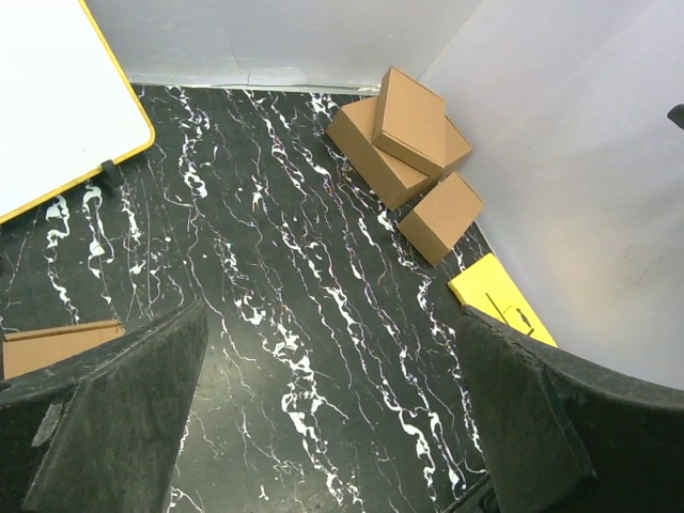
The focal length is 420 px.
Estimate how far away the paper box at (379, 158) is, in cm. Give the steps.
True span: about 19.1 cm
Edges: (346, 106), (405, 200)
Apparent span = sqrt((405 - 346)^2 + (200 - 106)^2) = 111 px
Depth = focal length * true span / apparent span = 420 * 19.1 / 111 = 72.3 cm
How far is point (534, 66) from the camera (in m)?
0.762
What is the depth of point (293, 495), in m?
0.454
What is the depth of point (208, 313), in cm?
50.1
